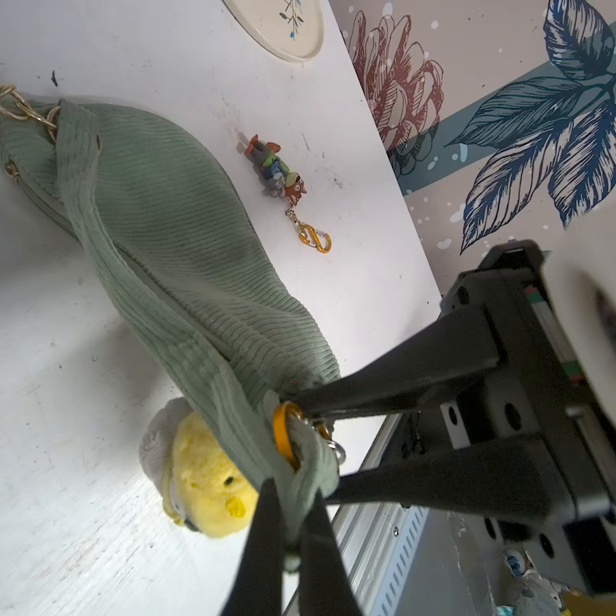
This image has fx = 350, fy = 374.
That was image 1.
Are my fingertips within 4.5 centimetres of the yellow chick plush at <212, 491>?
Nope
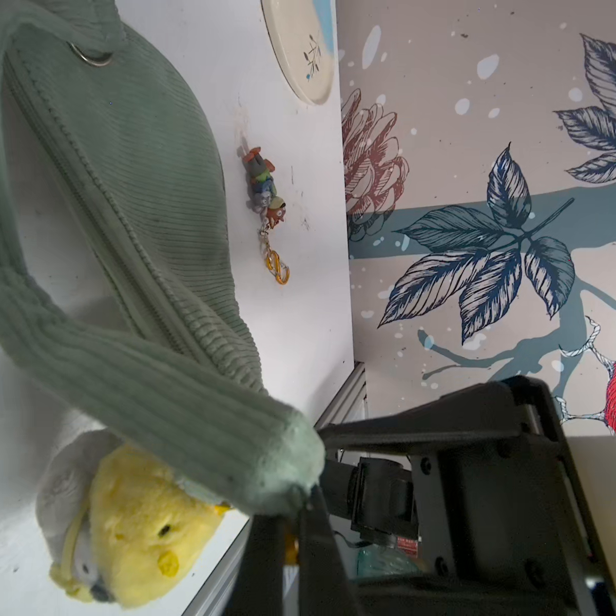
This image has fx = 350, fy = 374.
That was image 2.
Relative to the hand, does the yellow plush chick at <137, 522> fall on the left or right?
Left
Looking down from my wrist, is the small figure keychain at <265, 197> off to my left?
Yep
